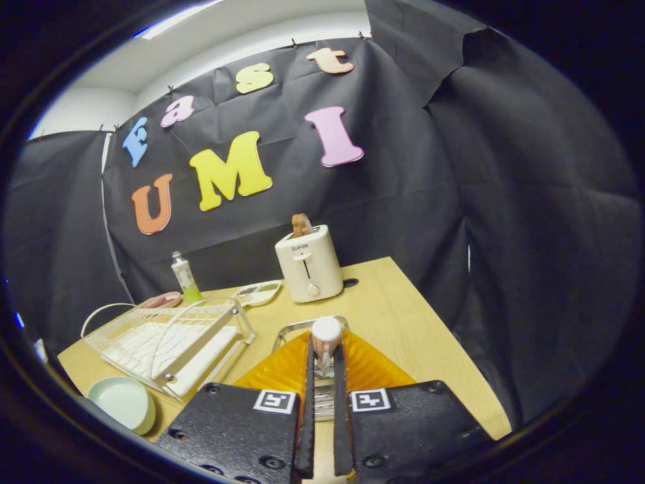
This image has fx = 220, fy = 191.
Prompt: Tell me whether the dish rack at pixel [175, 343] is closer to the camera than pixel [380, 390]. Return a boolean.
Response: false

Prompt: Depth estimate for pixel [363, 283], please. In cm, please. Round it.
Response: It's about 51 centimetres away.

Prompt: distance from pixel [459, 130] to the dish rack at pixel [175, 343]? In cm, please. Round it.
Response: Roughly 105 centimetres in a straight line.

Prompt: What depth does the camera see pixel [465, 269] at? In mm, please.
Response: That's 740 millimetres.

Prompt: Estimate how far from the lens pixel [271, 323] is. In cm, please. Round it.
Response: Maybe 40 centimetres.

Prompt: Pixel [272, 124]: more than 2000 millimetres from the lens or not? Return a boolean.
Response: false

